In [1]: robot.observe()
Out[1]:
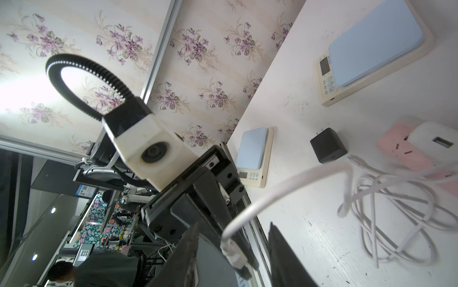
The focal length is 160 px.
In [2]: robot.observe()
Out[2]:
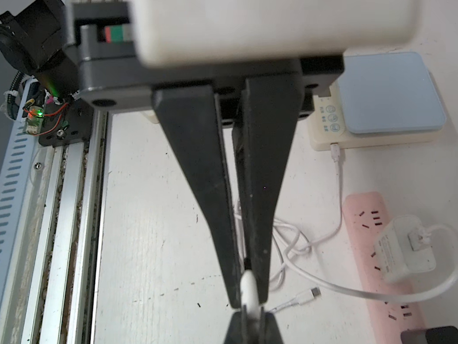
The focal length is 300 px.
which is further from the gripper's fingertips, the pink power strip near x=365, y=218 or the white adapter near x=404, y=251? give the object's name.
the pink power strip

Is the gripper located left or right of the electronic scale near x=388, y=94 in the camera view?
left

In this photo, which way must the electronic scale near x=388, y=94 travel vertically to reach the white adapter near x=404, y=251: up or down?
down

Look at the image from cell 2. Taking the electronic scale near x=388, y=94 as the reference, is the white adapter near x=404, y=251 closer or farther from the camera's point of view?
closer

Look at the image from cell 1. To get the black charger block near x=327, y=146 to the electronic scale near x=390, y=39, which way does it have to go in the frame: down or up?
up

